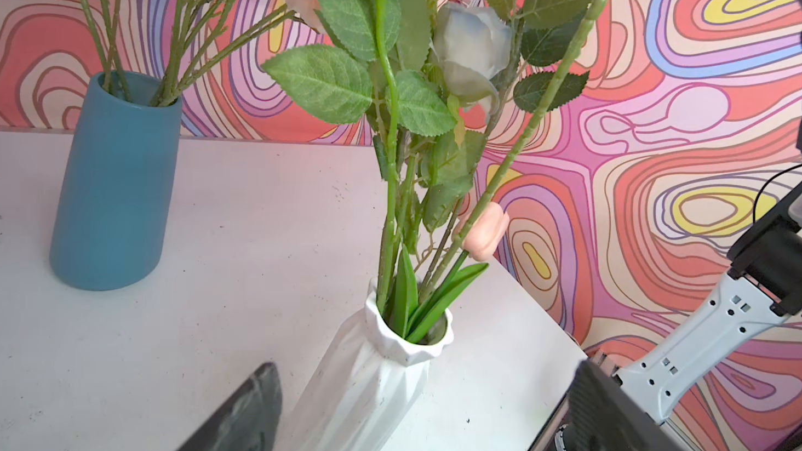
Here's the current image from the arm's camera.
Getting the white vase at 366,383 to the blue vase at 107,244 means moving it which way on screen, right or left? -> left
To get to the white vase at 366,383, what vertical direction in the photo does the blue vase at 107,244 need to move in? -> down
With respect to the camera, is the blue vase at 107,244 moved farther or closer when it's brought to the white vase at 366,383? -> closer
